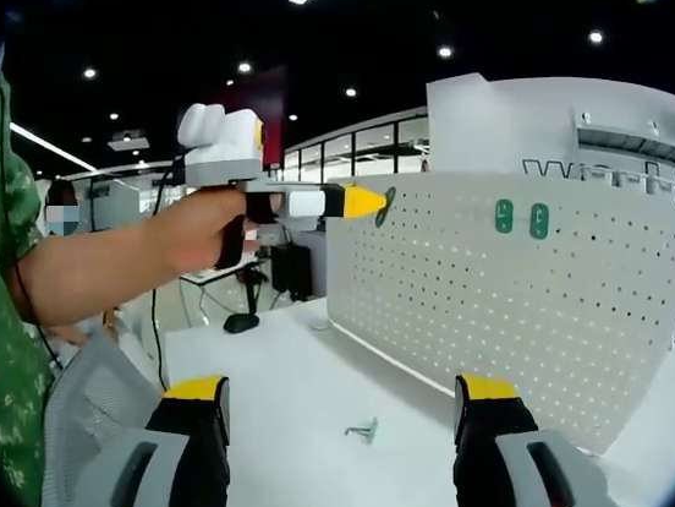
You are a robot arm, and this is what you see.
the loose green hook at x=368, y=431 camera distance (centimetres) ... 32
farther one between the plate at x=522, y=311 and the spot at pixel x=461, y=224 ... spot at pixel x=461, y=224
the loose green hook at x=368, y=431 to the spot at pixel x=286, y=191 straight line (centimetres) ... 34
camera-to-spot at pixel x=472, y=399 distance (centimetres) ... 8
the spot at pixel x=226, y=336 camera distance (centimetres) ... 59
